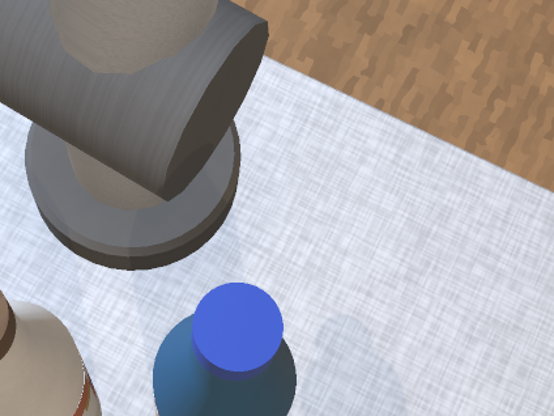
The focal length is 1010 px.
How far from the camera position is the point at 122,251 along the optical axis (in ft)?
1.779

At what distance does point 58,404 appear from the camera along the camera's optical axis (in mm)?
402

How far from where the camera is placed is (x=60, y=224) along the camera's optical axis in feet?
1.782

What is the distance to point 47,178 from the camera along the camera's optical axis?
0.550 metres

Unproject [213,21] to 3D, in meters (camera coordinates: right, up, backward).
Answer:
(-0.027, 0.078, -0.424)

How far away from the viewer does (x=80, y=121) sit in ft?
1.406

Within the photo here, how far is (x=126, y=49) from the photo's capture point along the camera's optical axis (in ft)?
1.319

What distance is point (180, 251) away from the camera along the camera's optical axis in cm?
55.9

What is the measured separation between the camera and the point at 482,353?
1.892ft

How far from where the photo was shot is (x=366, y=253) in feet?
1.937
